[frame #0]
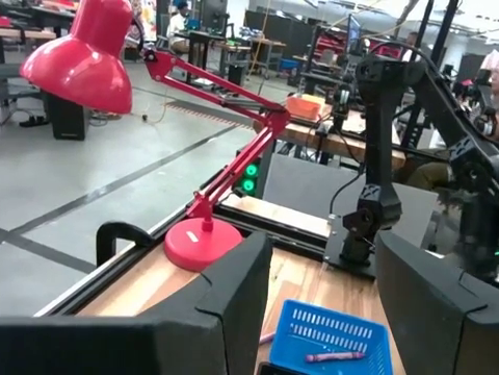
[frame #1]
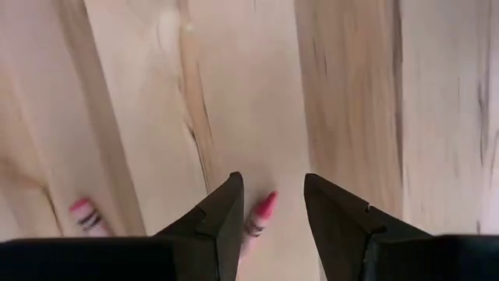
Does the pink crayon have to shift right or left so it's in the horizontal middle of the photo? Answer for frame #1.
right
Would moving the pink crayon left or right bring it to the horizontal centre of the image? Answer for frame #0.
left
